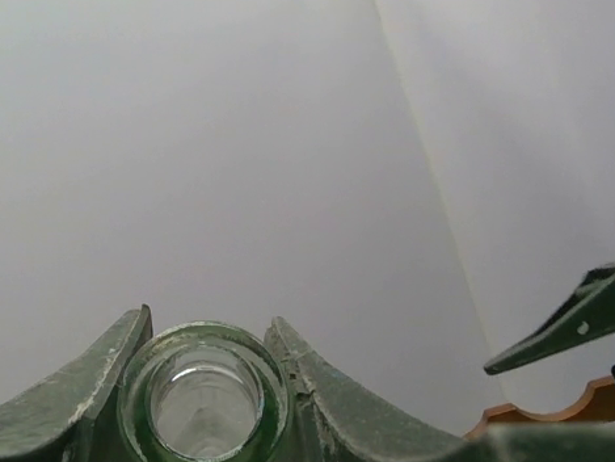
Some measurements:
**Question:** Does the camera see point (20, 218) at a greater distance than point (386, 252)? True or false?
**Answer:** false

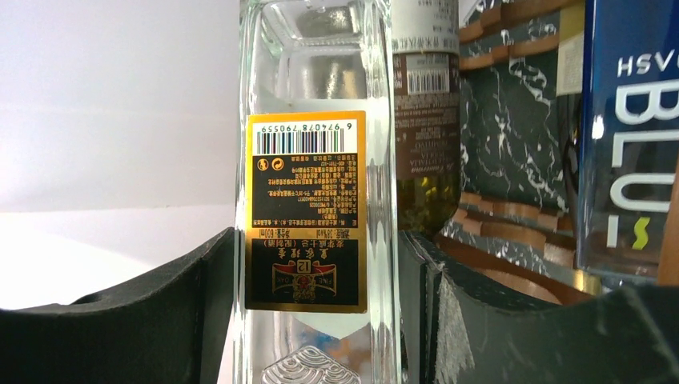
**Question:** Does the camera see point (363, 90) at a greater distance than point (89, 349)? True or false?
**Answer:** true

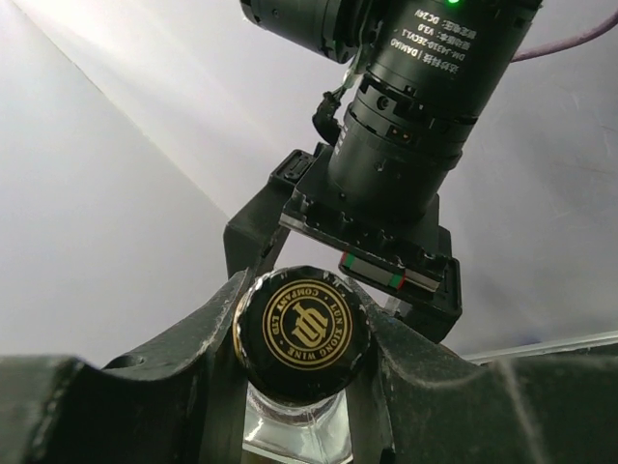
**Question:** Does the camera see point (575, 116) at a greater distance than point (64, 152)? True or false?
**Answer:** false

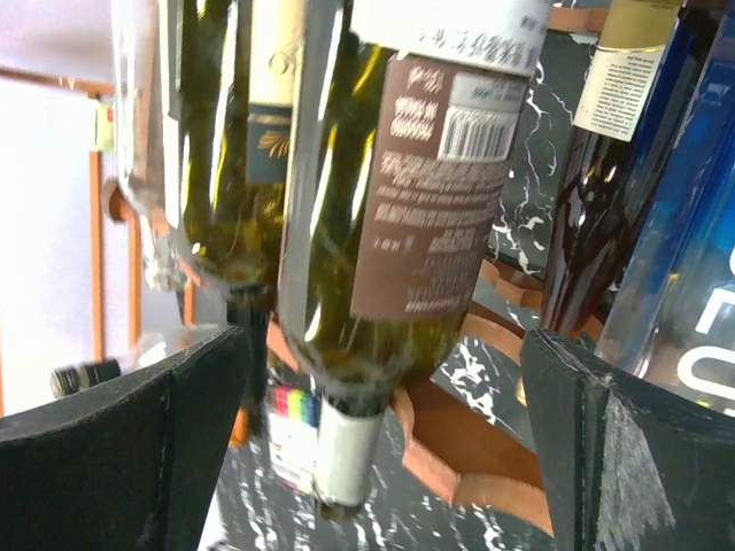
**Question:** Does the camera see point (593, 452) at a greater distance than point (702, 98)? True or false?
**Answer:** false

